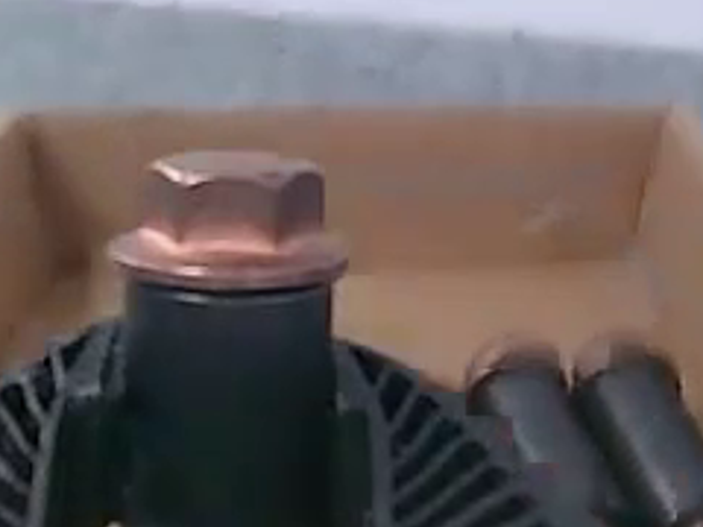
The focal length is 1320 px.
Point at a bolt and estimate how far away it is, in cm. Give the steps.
Pixel: (224, 223)
Endpoints: (142, 219), (326, 219)
Apparent size = 326 − 142 = 184 px
Physical size ≈ 1.7 cm
Distance from the camera = focal length × physical size ÷ apparent size = 1320 × 1.7 ÷ 184 = 12.2 cm
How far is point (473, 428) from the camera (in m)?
0.105
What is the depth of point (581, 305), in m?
0.285
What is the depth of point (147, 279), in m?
0.113
